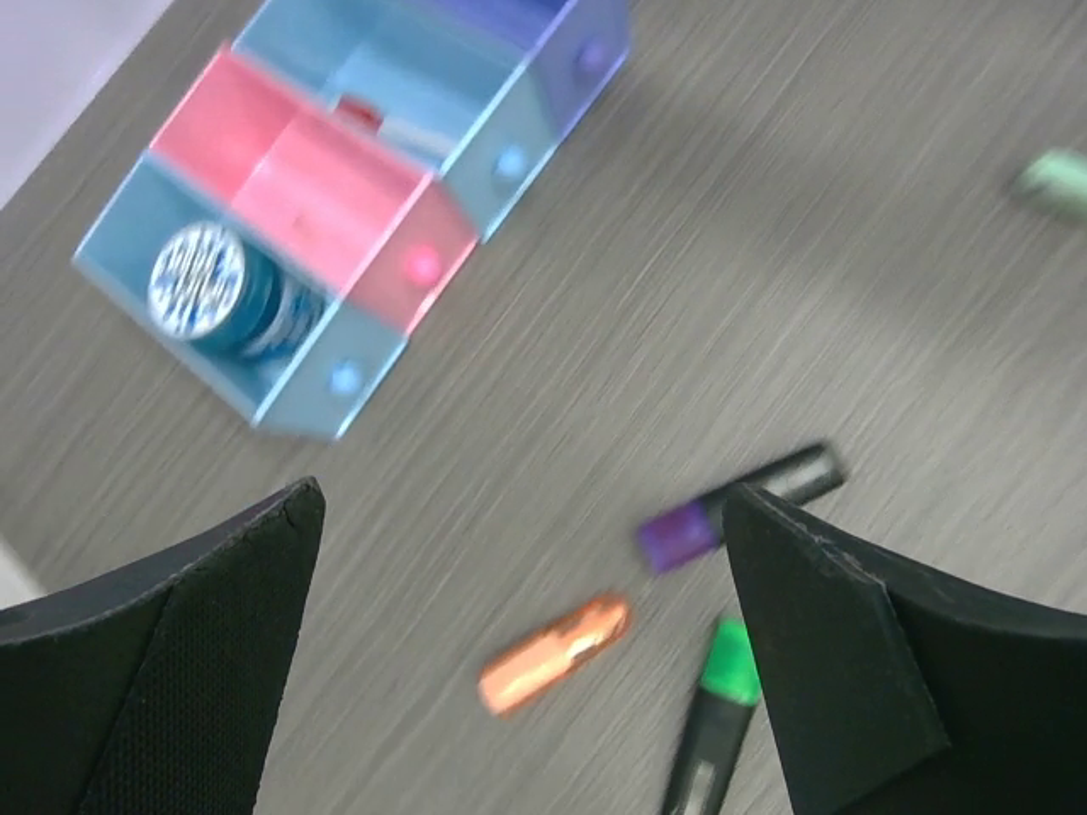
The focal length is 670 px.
[INFO] the orange highlighter at column 537, row 663 est. width: 25 millimetres
[INFO] the orange highlighter at column 537, row 663 longest visible dimension: 88 millimetres
[INFO] the purple-black highlighter at column 673, row 539 to the orange highlighter at column 537, row 663 dist: 92 millimetres
